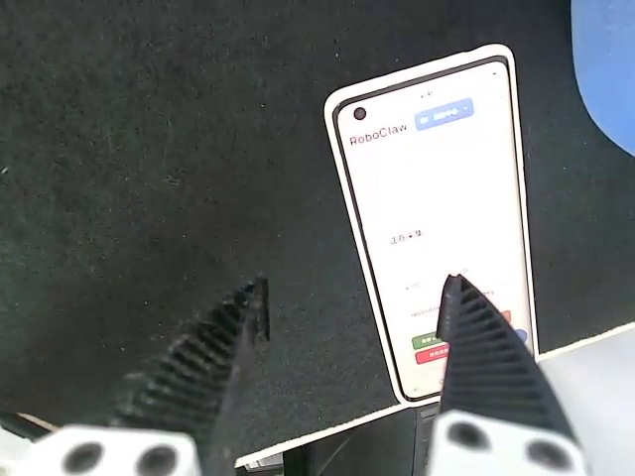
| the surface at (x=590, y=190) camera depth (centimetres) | 19.2 |
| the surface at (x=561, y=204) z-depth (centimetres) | 19.4 |
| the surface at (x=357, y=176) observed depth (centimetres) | 18.2 |
